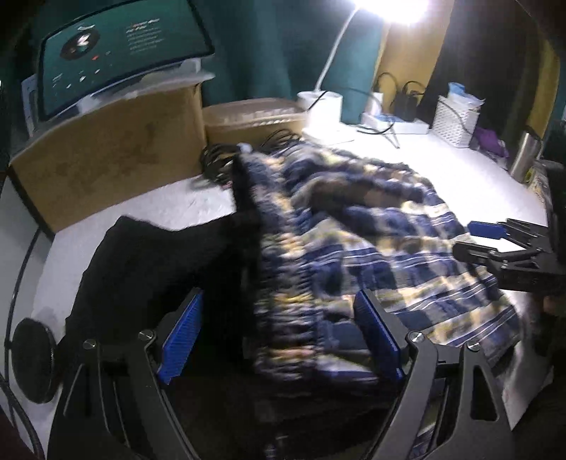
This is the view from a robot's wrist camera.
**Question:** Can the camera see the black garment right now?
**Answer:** Yes.

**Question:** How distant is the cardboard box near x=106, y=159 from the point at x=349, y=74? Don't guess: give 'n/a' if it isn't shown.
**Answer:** ~0.401 meters.

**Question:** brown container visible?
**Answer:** Yes.

